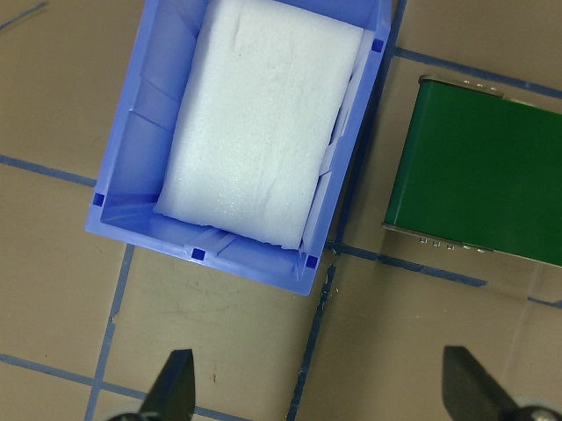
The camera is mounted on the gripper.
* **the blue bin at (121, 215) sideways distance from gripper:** left: 16 cm
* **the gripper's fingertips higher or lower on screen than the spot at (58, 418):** higher
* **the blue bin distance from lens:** 38 cm
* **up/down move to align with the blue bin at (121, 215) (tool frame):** up: 3 cm
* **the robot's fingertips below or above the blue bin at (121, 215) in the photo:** below
